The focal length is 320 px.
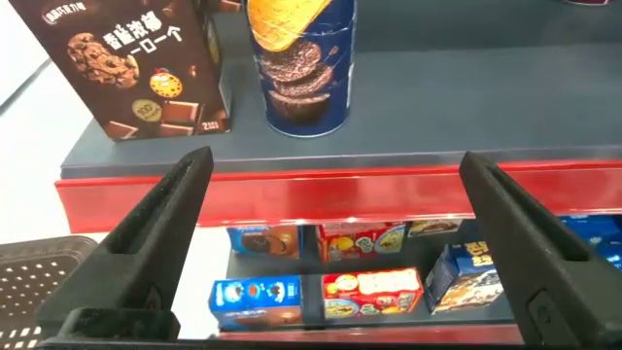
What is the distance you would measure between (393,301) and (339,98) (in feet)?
1.184

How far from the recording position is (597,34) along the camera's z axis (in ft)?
0.904

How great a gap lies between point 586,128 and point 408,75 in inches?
4.61

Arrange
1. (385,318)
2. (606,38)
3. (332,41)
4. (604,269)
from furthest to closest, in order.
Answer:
1. (385,318)
2. (606,38)
3. (332,41)
4. (604,269)

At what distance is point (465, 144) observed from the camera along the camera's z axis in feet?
0.620

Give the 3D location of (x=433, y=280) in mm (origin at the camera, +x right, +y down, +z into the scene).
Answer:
(178, 148, 450)

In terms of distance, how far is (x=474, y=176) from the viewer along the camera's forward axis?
114 mm

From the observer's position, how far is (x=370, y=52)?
0.259 m

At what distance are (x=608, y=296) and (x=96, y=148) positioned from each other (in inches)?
9.39

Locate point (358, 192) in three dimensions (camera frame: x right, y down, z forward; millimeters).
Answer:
(29, 9, 188)

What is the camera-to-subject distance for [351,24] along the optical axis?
15.4 cm

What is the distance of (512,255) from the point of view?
0.091 metres

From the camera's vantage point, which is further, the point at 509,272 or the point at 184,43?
the point at 184,43

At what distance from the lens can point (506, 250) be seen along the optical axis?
0.307 ft

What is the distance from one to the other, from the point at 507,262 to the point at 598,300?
27mm

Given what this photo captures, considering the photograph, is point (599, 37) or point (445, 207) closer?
point (445, 207)

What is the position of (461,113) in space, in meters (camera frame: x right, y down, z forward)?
(0.100, -0.042, 0.208)

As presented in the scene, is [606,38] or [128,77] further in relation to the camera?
[606,38]

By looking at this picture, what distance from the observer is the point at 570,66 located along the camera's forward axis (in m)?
0.240

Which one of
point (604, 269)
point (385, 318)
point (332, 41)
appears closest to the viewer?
point (604, 269)

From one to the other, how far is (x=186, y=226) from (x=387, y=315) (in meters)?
0.453

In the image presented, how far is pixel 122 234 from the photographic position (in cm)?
8.1

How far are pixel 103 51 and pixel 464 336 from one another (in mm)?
563
